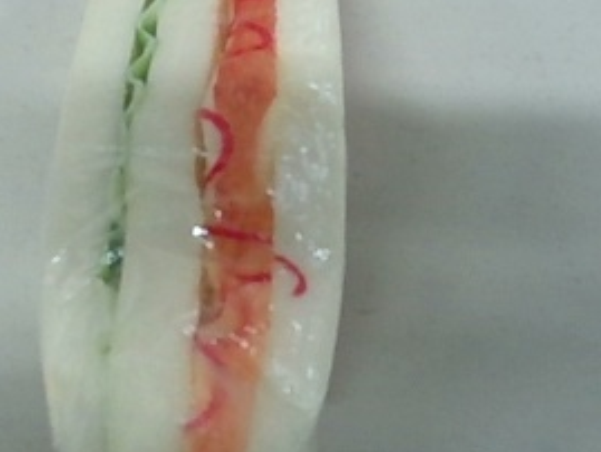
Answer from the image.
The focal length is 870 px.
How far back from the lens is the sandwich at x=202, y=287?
13.3 centimeters.
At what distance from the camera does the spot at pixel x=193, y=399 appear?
12.5 centimeters.
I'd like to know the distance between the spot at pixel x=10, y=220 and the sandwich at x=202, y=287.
10.1 centimeters.
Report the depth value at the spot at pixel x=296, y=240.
13.9 centimeters.
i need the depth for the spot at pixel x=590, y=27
20.8 centimeters.
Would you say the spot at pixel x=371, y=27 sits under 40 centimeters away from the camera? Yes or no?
Yes.
